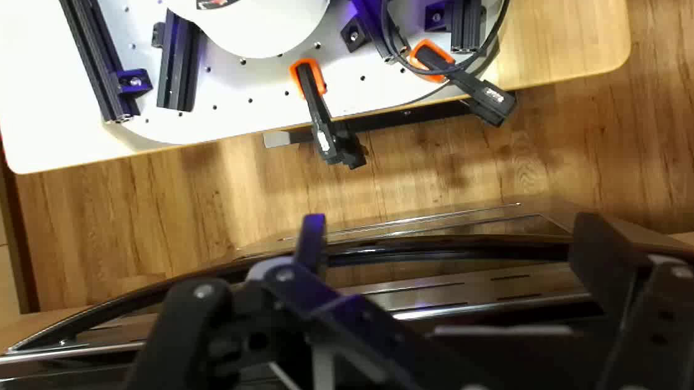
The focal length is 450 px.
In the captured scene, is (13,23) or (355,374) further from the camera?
(13,23)

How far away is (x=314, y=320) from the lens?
0.312ft

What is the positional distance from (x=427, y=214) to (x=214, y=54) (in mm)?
846

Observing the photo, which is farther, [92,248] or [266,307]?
[92,248]

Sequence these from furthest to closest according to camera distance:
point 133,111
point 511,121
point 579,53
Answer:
point 511,121 → point 133,111 → point 579,53

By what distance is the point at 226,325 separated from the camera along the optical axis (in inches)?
4.23

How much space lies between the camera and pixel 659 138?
109.8cm

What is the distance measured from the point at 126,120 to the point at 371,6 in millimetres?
284

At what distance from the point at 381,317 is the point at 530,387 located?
0.029 m

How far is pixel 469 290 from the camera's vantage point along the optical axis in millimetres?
406

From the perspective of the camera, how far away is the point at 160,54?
48.8cm

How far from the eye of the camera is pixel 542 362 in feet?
0.275

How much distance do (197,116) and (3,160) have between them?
1376 mm

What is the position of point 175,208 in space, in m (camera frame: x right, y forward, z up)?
(-0.514, 1.399, -0.041)

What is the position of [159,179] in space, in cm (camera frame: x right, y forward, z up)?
(-56.5, 140.6, 4.8)

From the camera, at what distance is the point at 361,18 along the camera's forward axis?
1.393 ft

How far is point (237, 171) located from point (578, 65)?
3.524ft

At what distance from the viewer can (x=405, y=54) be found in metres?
0.433

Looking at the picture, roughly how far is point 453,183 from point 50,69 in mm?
926

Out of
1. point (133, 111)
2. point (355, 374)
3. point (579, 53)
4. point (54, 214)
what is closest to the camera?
point (355, 374)

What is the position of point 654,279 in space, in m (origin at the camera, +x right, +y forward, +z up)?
(0.070, 0.100, -0.019)

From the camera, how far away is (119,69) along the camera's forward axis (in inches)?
19.24

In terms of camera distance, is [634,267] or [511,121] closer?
[634,267]
